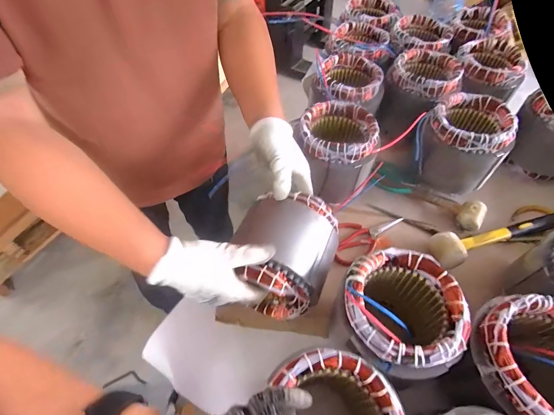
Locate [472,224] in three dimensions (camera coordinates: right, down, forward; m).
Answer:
(0.362, 0.032, 0.579)

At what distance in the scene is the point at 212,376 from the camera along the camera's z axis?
0.47 m

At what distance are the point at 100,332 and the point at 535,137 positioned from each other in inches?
61.48

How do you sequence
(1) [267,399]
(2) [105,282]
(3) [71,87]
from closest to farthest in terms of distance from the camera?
(1) [267,399], (3) [71,87], (2) [105,282]

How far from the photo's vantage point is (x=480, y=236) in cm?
56.4

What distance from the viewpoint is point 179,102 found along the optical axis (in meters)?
0.56

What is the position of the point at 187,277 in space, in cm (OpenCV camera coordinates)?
(-11.1, 8.6, 38.5)

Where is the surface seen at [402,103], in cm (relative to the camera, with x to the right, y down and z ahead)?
(27.0, -22.4, 67.4)

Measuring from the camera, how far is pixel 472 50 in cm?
72.3

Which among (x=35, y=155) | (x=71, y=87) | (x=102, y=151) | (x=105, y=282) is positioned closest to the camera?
(x=35, y=155)

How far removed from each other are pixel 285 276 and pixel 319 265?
59 millimetres

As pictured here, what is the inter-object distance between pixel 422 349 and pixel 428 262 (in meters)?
0.12

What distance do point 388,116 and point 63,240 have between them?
1.59 metres

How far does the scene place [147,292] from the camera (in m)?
1.08

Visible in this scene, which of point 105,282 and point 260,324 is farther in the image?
point 105,282

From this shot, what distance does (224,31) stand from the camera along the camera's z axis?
1.799 ft

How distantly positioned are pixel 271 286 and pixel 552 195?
2.060 ft

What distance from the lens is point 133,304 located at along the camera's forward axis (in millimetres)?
1357

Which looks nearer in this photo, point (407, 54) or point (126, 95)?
point (126, 95)

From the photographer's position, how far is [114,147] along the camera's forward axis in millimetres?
573

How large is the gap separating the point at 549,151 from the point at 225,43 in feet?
2.10

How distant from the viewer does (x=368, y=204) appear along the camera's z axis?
653mm

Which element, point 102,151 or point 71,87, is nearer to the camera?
point 71,87
